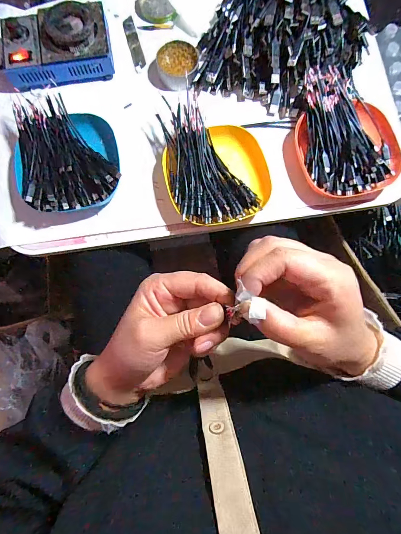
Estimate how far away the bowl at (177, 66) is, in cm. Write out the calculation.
Opposite edges: (177, 40), (177, 91)
True span ≈ 7.8 cm
Span in the image = 91 - 40 = 51 px
Focal length ≈ 300 px
Depth = focal length * true span / span in the image = 300 * 7.8 / 51 = 45.9 cm
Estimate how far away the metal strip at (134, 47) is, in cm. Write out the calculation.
Opposite edges: (126, 18), (141, 70)
True span ≈ 8.6 cm
Span in the image = sqrt((141 - 126)^2 + (70 - 18)^2) = 54 px
Depth = focal length * true span / span in the image = 300 * 8.6 / 54 = 47.8 cm
